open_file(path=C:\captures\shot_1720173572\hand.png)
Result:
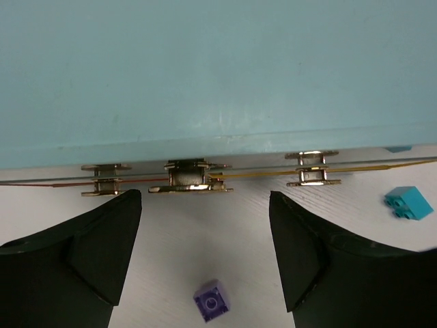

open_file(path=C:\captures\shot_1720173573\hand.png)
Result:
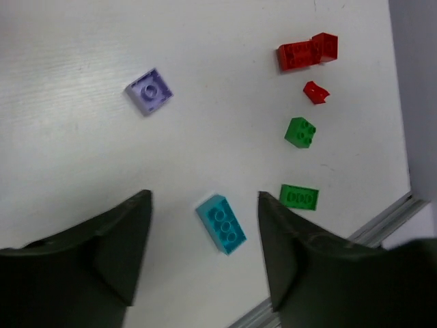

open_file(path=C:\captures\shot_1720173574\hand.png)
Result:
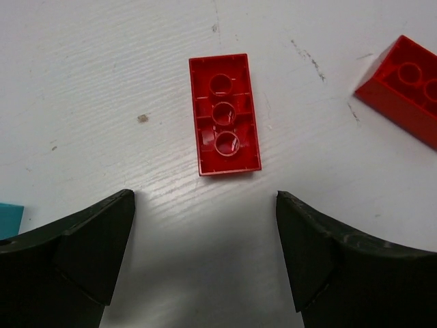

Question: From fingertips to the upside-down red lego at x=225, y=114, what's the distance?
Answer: 4.7 centimetres

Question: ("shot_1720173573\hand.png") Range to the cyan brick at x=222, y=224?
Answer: 30.7 centimetres

